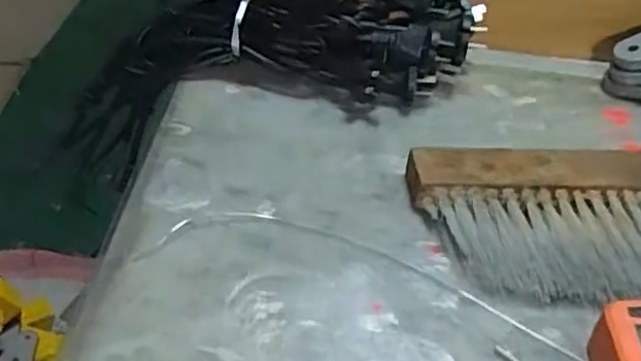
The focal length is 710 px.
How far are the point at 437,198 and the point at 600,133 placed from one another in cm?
17.4

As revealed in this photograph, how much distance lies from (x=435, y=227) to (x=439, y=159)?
0.152 feet

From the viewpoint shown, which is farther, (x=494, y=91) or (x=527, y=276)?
(x=494, y=91)

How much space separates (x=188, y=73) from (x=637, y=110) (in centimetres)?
34.8

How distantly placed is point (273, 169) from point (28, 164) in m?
1.23

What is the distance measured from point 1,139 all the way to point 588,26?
4.517 ft

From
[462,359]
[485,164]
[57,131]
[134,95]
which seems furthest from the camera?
[57,131]

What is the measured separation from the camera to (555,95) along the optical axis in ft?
1.83

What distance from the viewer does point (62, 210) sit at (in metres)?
1.54

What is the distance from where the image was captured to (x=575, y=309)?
1.289ft

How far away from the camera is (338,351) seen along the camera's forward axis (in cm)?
36.6

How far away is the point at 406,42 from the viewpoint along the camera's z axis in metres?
0.50

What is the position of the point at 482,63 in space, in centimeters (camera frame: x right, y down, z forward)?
(13.3, -9.6, 57.9)

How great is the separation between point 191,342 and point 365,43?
25.7 centimetres

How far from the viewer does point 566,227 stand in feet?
1.39

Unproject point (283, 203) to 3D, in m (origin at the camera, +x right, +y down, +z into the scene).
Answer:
(-0.023, 0.014, 0.442)

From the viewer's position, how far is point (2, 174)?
1.54m

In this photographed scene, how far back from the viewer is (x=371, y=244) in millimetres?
421

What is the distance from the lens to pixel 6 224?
5.035 feet

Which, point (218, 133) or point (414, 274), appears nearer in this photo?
point (414, 274)

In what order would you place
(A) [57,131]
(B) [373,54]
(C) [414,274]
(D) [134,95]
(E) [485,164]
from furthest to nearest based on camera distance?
(A) [57,131], (D) [134,95], (B) [373,54], (E) [485,164], (C) [414,274]

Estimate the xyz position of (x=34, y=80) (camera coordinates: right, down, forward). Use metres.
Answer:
(-0.714, -0.248, 1.744)
